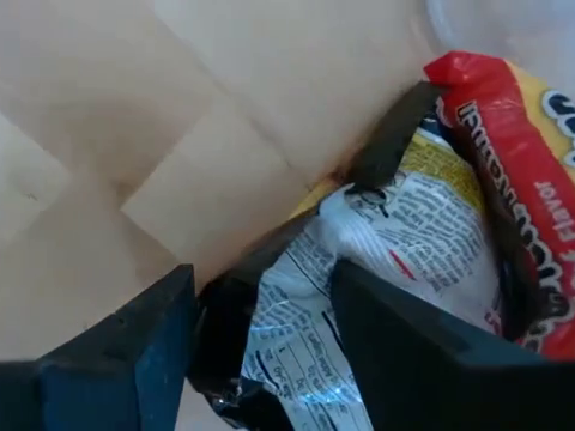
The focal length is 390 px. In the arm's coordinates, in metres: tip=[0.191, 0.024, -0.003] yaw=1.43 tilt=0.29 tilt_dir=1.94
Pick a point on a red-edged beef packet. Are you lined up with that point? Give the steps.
Red-edged beef packet: at (423, 269)
Spot straight below the gripper: (269, 283)
Offset right in the image ~ 0.033 m
Offset up in the image ~ 0.008 m
Image right, in the arm's axes = (cos(yaw), sin(yaw)) = (cos(1.43), sin(1.43)) = (0.140, 0.990)
Image up, in the arm's axes = (-sin(yaw), cos(yaw)) = (-0.990, 0.140)
Move = offset right * image right + offset up * image up = 0.033 * (0.140, 0.990) + 0.008 * (-0.990, 0.140) = (-0.003, 0.034) m
Goal = tip + move = (0.191, 0.024) + (-0.003, 0.034) = (0.188, 0.058) m
Length of the move = sqrt((-0.003)**2 + 0.034**2) = 0.034 m
Lined up (within 0.02 m)? 0.034 >= 0.02, so no
